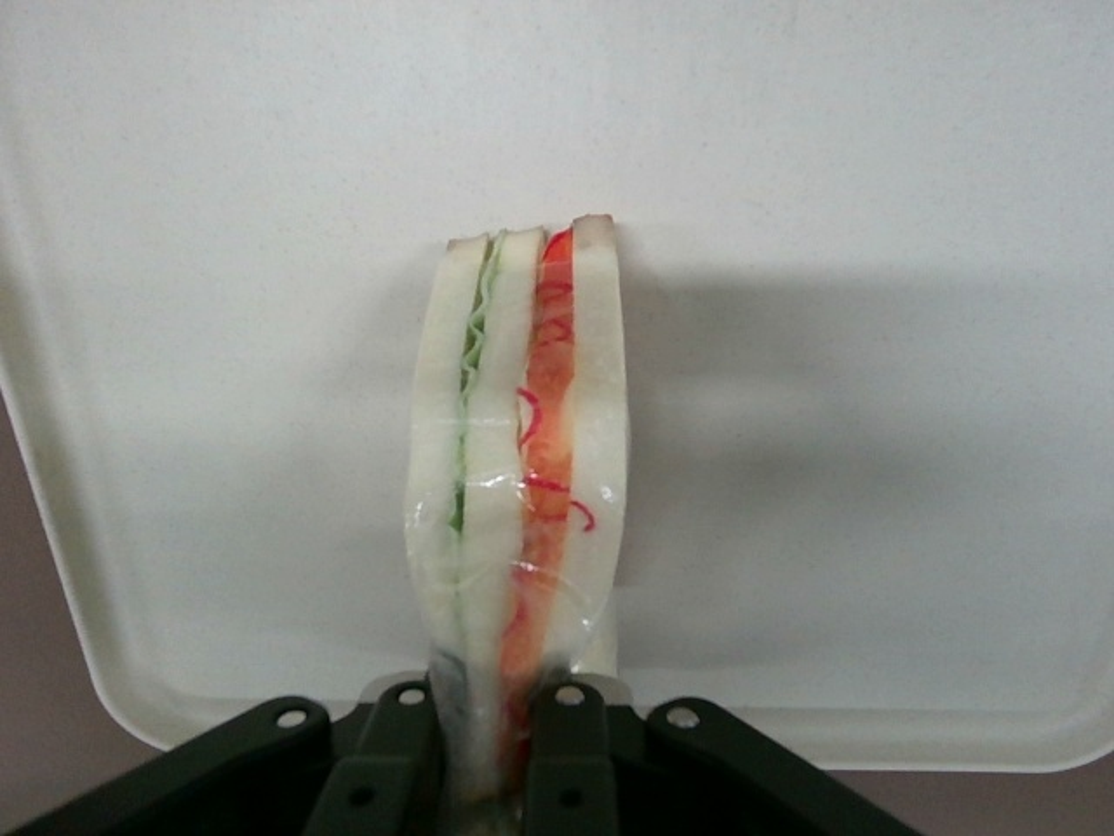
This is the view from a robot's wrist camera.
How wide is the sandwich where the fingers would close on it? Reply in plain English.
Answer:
About 0.045 m across.
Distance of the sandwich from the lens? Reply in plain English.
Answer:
Estimated at 0.137 m.
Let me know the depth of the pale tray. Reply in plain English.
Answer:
The camera is 0.195 m from the pale tray.
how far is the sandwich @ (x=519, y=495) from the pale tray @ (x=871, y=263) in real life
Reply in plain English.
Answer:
I'd say 0.130 m.
